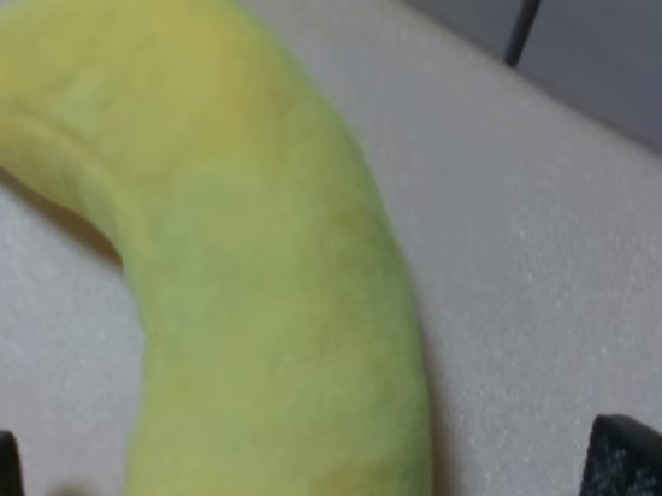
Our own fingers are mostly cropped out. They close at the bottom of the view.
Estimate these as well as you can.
The estimated depth of the banana near (266, 312) from the camera is 0.100 meters.
On the wrist cam picture, the banana near (266, 312) is away from where the fingers aim, vertically, by 0.032 meters up.
Centering the tool tip on the banana near (266, 312) calls for a sideways translation of 0.004 meters to the left.
